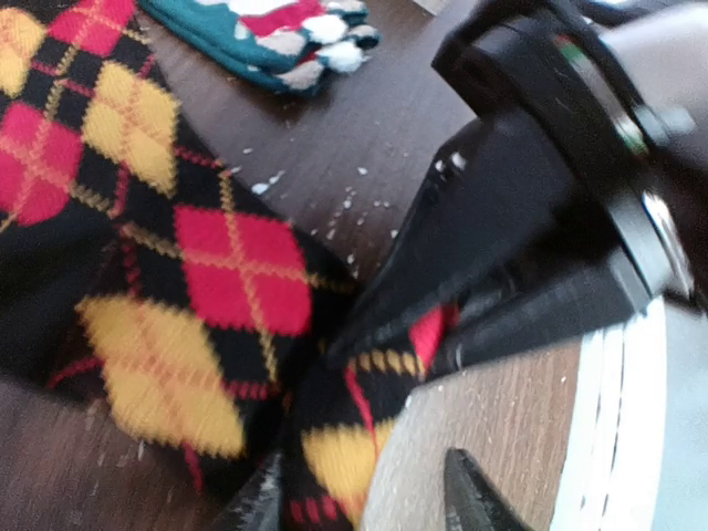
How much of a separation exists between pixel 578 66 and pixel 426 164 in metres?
0.11

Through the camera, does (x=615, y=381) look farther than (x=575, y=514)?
Yes

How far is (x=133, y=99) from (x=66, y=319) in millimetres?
76

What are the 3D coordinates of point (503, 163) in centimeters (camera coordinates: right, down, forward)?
(2.7, -2.2, 6.6)

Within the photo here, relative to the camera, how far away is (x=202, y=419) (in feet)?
0.29

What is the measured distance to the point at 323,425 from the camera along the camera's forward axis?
78 millimetres

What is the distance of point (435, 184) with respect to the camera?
0.365ft

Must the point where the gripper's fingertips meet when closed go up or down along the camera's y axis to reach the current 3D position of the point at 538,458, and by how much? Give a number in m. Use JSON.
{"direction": "down", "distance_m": 0.033}

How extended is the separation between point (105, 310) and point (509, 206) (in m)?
0.10

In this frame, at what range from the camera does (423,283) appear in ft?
0.26

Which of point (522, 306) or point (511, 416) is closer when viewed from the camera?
point (522, 306)

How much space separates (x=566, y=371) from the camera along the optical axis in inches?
6.78

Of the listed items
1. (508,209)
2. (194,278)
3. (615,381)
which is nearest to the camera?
(508,209)

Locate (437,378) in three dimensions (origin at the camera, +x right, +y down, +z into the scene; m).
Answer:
(0.019, 0.027, 0.093)

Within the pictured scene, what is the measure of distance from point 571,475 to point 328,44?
24.1 centimetres

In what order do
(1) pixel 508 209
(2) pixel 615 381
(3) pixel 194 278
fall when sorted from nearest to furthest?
(1) pixel 508 209 < (3) pixel 194 278 < (2) pixel 615 381

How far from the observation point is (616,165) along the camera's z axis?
6.1 centimetres

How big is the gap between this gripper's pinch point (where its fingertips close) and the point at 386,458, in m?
0.03

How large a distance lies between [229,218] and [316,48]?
3.64 inches

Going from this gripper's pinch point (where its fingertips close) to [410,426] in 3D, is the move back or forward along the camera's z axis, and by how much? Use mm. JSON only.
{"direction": "forward", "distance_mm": 29}

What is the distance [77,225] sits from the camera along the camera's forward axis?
0.08 meters

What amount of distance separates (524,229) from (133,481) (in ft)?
0.38

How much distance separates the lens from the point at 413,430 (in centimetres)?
12.3

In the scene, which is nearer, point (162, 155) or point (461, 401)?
point (162, 155)

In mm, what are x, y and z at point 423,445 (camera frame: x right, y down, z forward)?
(21, 61, 123)

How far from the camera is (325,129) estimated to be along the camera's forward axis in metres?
0.15

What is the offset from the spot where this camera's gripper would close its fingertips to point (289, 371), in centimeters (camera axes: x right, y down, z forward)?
(-2.2, -2.5, 0.9)
